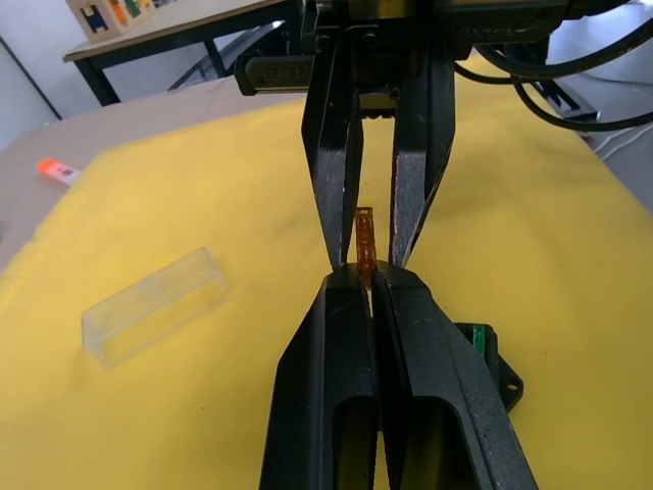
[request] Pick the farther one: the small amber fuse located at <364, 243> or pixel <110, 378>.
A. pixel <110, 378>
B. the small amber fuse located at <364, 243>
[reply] A.
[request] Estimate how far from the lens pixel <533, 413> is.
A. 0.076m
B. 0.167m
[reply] B.
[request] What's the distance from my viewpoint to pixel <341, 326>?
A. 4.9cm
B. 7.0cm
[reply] B.
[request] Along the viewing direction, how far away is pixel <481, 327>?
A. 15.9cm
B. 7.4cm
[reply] A.
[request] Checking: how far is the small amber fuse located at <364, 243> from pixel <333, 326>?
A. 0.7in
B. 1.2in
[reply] B.
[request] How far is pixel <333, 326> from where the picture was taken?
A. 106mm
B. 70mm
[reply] B.
